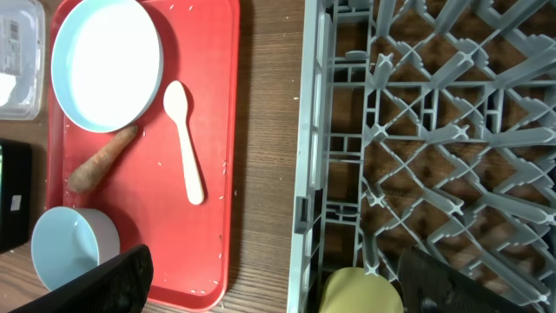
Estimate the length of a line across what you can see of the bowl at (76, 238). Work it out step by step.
True size ≈ 12.4 cm
Edge pixels: (32, 260), (108, 218)
Size in the image = √((108 - 32)² + (260 - 218)²) = 87 px
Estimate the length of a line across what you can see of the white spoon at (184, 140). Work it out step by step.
True size ≈ 15.7 cm
Edge pixels: (170, 83), (200, 203)
Size in the image = √((200 - 170)² + (203 - 83)²) = 124 px
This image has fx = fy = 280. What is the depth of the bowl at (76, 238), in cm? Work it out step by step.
Distance = focal length · true size / size in the image = 280 · 12.4 / 87 = 39.9 cm
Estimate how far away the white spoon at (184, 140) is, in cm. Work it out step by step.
Distance = focal length · true size / size in the image = 280 · 15.7 / 124 = 35.5 cm
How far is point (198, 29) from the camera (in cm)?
35.4
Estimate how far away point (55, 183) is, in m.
0.418
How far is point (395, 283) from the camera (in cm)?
27.4
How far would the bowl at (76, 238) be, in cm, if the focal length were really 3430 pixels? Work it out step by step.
Distance = focal length · true size / size in the image = 3430 · 12.4 / 87 = 488.9 cm
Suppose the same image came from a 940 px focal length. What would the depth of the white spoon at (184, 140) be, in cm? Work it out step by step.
Distance = focal length · true size / size in the image = 940 · 15.7 / 124 = 119.0 cm
